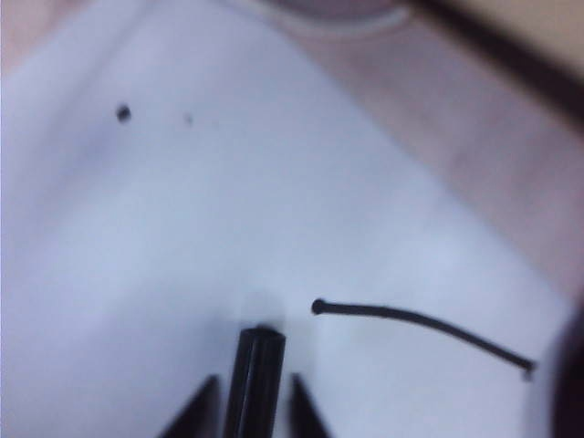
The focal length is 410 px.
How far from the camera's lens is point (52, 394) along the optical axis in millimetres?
141

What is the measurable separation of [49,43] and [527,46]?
0.177 meters

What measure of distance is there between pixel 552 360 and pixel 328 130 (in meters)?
0.115

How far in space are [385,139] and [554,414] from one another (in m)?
0.116

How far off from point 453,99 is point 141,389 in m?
0.152

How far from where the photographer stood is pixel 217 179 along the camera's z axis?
149 mm

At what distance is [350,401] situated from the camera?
14.5cm

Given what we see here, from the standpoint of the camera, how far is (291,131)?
0.498ft

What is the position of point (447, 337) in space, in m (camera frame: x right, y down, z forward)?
(0.054, 0.043, 0.148)

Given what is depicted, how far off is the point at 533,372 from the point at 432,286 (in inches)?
1.85

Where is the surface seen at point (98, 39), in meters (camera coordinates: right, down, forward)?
(-0.072, -0.065, 0.152)

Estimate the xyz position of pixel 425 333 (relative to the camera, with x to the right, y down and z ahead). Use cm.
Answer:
(4.6, 4.1, 14.8)

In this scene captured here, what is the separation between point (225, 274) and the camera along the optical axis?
0.147 metres

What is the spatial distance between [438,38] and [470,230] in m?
0.073

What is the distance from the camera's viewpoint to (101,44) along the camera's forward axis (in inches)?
5.96

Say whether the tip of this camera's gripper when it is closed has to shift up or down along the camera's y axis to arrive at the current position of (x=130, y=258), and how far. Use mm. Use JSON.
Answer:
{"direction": "up", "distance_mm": 23}

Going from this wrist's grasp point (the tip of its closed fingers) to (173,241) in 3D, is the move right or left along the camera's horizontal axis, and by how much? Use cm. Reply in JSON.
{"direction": "left", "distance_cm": 3.5}

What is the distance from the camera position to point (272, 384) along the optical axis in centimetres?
13.2

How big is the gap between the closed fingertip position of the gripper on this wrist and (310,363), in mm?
53

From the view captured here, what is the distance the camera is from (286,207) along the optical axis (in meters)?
0.150

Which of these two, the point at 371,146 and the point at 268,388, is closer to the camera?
the point at 268,388

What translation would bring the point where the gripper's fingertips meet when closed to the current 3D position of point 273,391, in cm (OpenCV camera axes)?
(0.1, 1.8, 3.7)

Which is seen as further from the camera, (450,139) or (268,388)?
(450,139)

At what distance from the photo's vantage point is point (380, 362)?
0.481 feet

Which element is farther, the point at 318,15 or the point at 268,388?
the point at 318,15
